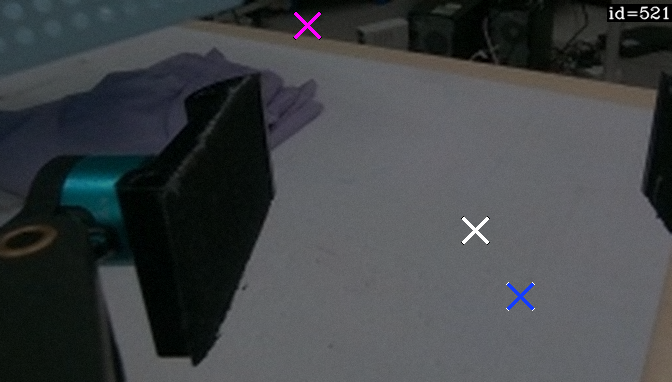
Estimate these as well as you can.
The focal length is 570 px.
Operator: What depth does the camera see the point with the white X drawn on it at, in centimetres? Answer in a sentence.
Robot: The camera's distance to the point with the white X drawn on it comes out to 34.7 cm.
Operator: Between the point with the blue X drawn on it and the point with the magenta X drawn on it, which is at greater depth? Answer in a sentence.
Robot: Of the point with the blue X drawn on it and the point with the magenta X drawn on it, the one sitting further away is the point with the magenta X drawn on it.
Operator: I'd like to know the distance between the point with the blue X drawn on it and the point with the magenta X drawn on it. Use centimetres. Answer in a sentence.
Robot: Between the point with the blue X drawn on it and the point with the magenta X drawn on it, the distance is 270.1 cm.
